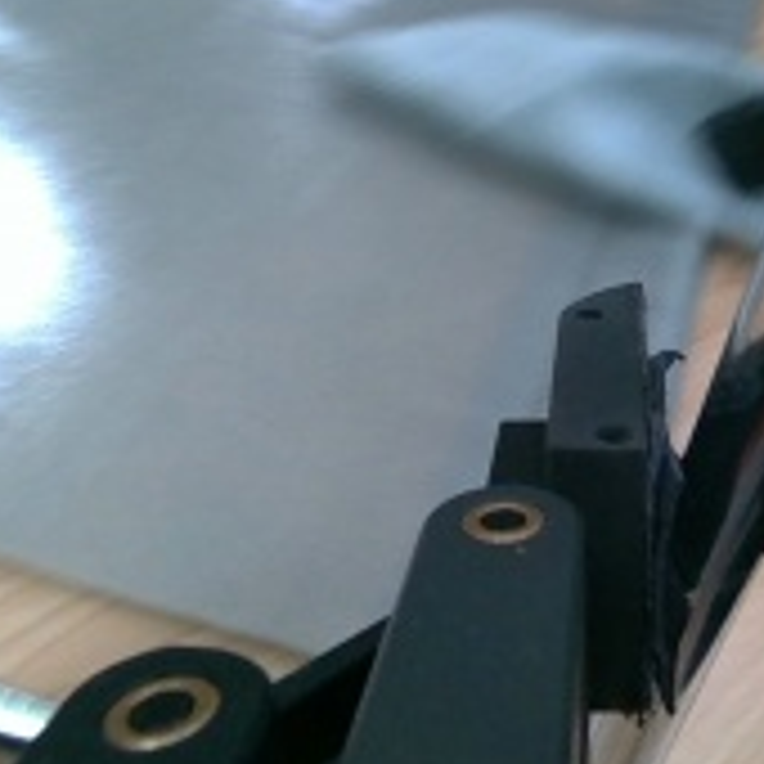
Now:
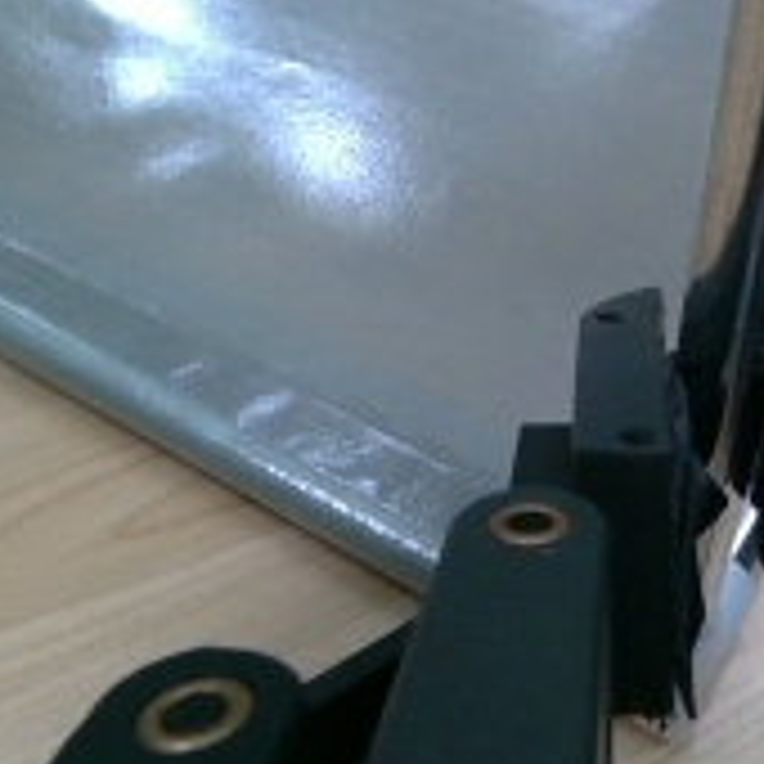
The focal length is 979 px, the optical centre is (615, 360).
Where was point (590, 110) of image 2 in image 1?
[272, 256]
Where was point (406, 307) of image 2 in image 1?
[25, 537]
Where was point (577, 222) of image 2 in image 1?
[253, 402]
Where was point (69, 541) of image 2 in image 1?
out of view
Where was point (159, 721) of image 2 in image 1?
on the gripper
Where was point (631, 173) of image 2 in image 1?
[319, 334]
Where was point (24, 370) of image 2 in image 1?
out of view
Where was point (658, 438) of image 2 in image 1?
on the gripper
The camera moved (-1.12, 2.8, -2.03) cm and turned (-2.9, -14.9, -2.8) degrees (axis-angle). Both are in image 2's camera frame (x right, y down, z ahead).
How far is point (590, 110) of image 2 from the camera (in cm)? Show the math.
Same point in image 1: (272, 256)
Lens distortion: small
Corrected for the turn = (272, 256) rotated by (2.9, 14.9, 2.8) degrees = (544, 202)
Parallax in y = 202 - 110 = 92 px
Pixels from centre = 202 - 360 = -158 px
Depth = (focal length * move down - pixels from centre * move ahead) / parallax = (979 * 2.8 - (-158) * (-2.03)) / 92 = (2741.2 - 320.74) / 92 = 2420.46 / 92 = 26.3 cm
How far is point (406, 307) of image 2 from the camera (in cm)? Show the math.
Same point in image 1: (25, 537)
Lens distortion: small
Corrected for the turn = (25, 537) rotated by (2.9, 14.9, 2.8) degrees = (328, 450)
Parallax in y = 450 - 307 = 143 px
Pixels from centre = 450 - 360 = 90 px
Depth = (focal length * move down - pixels from centre * move ahead) / parallax = (979 * 2.8 - 90 * (-2.03)) / 143 = (2741.2 - (-182.7)) / 143 = 2923.9 / 143 = 20.4 cm
